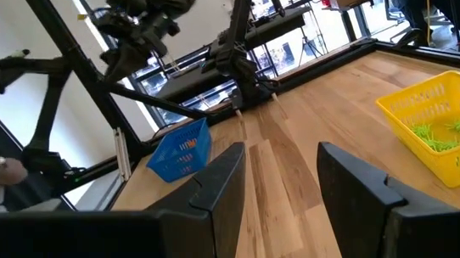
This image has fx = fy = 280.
The left/right gap between the gripper fingers and the yellow basket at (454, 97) measures 254 millimeters right.
Counting only the direction the gripper points, the yellow basket is ahead of the jaw tips by 259 millimeters.
